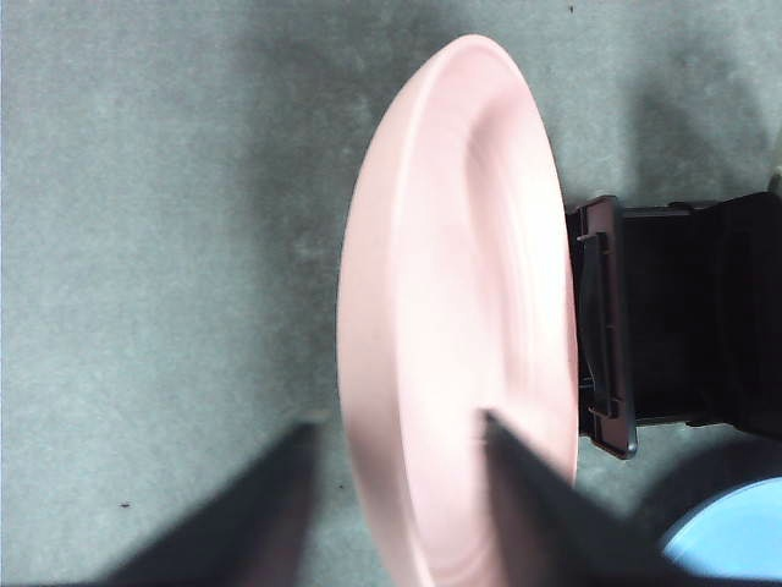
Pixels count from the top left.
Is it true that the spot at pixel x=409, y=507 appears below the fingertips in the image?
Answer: Yes.
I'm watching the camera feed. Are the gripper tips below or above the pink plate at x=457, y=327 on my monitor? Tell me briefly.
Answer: In the picture, the gripper tips are below the pink plate at x=457, y=327.
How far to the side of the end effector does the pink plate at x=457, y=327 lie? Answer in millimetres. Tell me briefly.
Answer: It comes to 22 millimeters right.
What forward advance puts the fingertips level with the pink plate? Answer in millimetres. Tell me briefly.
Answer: Around 99 millimeters to go.
